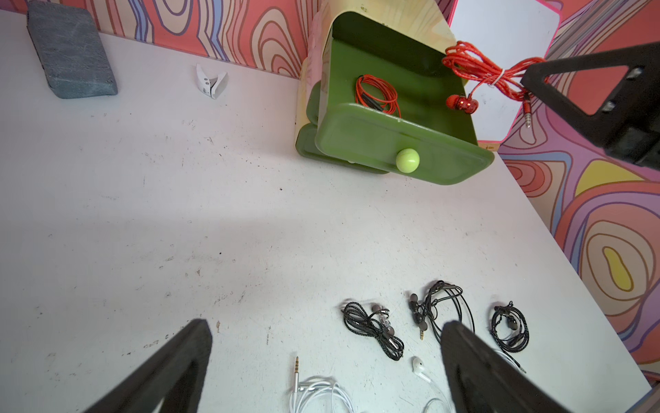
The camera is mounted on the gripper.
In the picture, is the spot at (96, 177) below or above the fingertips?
Above.
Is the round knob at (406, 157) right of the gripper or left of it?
Right.
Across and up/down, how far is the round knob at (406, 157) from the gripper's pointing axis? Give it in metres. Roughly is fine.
Right: 0.08 metres, then up: 0.02 metres.
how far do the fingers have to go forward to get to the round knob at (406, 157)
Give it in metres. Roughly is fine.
Roughly 0.17 metres.
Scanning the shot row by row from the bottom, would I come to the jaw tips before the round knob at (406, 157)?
Yes.
